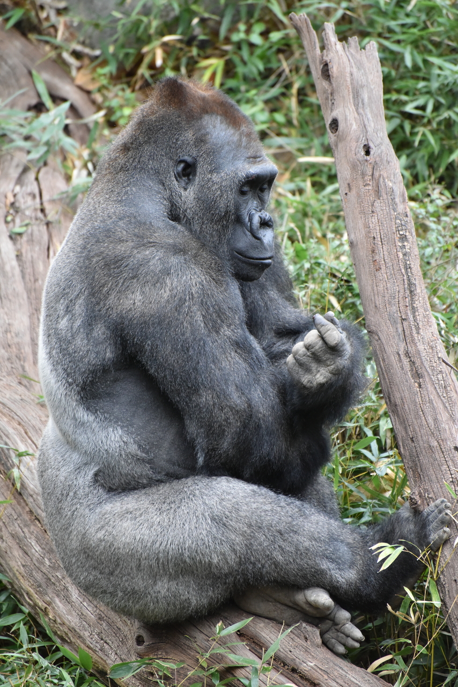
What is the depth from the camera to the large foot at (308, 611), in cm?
945.0
